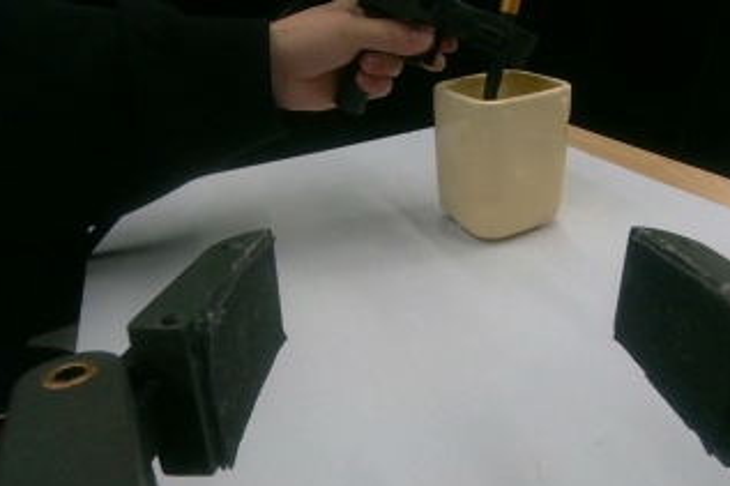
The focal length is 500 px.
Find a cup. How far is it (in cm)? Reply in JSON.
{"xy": [500, 137], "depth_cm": 34.6}
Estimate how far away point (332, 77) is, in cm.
38.7
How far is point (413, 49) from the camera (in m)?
0.351
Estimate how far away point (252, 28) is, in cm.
35.0
